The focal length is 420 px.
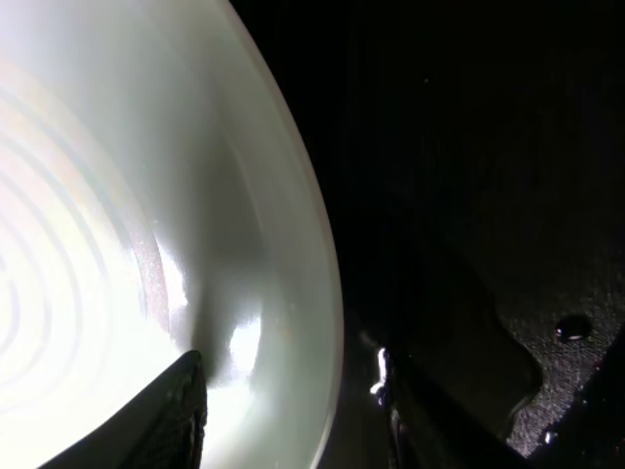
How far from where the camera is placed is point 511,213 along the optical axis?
0.09 metres

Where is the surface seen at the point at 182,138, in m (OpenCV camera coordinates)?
(-0.025, -0.018, 0.080)

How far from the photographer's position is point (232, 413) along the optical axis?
104 mm

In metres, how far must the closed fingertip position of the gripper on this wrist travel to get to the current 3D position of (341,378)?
0.01

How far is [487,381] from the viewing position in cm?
10.0

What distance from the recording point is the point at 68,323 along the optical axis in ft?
0.31

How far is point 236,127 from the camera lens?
78 mm

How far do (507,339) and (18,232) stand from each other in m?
0.11

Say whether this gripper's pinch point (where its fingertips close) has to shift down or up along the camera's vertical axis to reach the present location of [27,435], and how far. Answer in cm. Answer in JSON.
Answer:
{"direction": "down", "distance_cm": 2.0}

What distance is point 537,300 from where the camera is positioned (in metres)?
0.09

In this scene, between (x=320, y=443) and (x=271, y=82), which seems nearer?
(x=271, y=82)

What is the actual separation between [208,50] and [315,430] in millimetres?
89

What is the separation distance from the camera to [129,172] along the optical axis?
0.08 m

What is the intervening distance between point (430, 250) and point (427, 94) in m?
0.03

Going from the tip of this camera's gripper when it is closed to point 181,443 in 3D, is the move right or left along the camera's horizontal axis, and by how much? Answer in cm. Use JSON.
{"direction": "left", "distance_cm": 2.0}

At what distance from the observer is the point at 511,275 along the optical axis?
0.09 metres

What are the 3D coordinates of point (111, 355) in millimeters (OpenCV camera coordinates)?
(-49, 29, 99)

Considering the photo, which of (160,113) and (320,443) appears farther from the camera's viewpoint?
(320,443)

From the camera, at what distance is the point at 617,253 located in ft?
0.29

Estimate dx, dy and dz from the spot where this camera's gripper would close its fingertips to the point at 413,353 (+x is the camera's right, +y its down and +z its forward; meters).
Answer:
(0.028, -0.007, 0.003)

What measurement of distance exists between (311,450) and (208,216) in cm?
6.6

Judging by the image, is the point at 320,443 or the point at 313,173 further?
the point at 320,443

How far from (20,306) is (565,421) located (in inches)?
5.15

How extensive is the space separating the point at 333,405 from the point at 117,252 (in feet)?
0.20

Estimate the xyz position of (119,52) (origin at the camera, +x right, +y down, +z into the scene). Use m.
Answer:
(-0.035, -0.033, 0.074)
